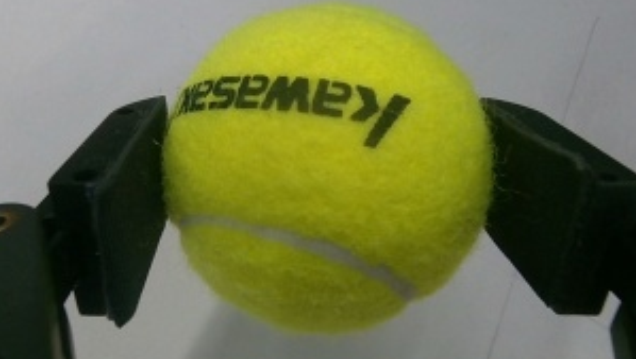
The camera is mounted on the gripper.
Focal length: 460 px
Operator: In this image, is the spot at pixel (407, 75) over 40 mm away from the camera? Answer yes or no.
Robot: yes
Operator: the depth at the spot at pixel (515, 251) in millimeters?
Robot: approx. 97 mm
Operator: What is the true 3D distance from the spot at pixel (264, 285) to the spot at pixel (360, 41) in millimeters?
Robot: approx. 48 mm
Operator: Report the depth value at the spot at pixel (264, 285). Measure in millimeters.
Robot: approx. 85 mm
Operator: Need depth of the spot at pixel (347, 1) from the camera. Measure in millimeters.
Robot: approx. 258 mm
